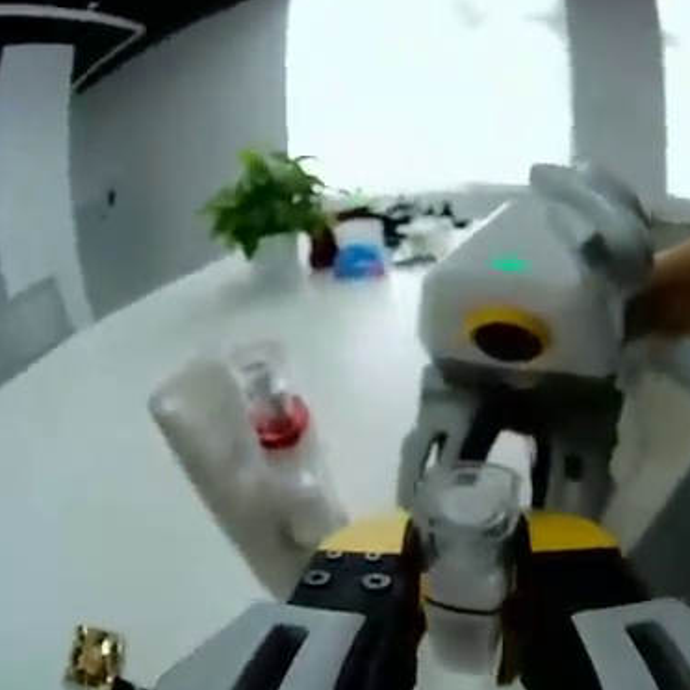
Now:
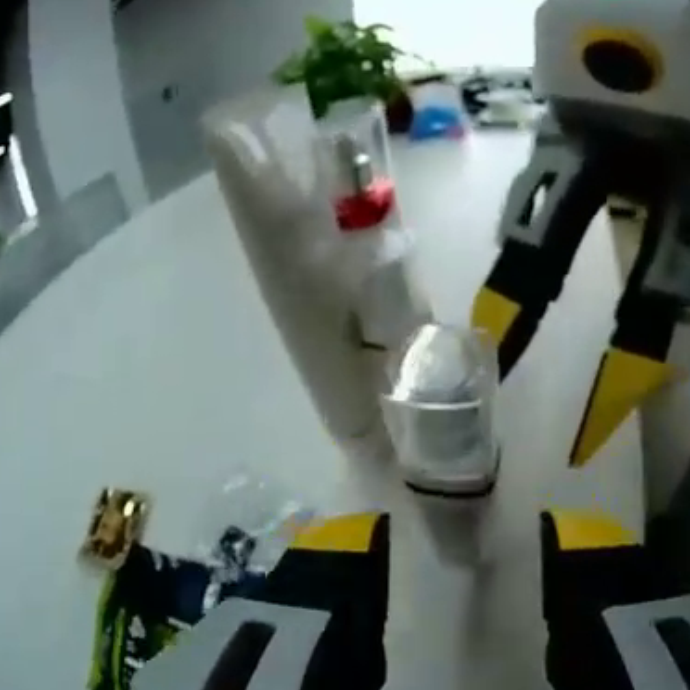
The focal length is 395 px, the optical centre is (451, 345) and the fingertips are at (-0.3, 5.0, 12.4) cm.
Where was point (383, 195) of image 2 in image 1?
[301, 416]
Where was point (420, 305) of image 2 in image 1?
[337, 508]
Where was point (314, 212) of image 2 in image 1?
[243, 445]
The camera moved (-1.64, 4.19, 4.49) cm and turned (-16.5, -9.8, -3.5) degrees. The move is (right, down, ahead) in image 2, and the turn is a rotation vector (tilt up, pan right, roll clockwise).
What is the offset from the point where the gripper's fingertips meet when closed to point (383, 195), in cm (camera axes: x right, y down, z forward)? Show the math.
In image 1: (301, 416)
Lens distortion: too large to triangulate
Depth ≈ 17.0 cm
Right of the camera ≈ -3.2 cm
Down from the camera ≈ -6.9 cm
Offset = (right, down, depth) − fingertips = (-3.2, -6.9, 17.0) − (-0.3, 5.0, 12.4) = (-2.9, -11.9, 4.6) cm
Would the fingertips close on that exact spot? no
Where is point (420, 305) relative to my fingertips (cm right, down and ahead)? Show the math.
In image 1: (337, 508)
Lens distortion: too large to triangulate
Depth ≈ 15.5 cm
Right of the camera = (x − centre x) × depth ÷ focal length = (420 − 451) × 15.5 ÷ 395 = -1.2 cm
Down from the camera = (y − centre y) × depth ÷ focal length = (305 − 345) × 15.5 ÷ 395 = -1.6 cm
Offset = (right, down, depth) − fingertips = (-1.2, -1.6, 15.5) − (-0.3, 5.0, 12.4) = (-0.9, -6.6, 3.1) cm
Would the fingertips close on that exact spot? no
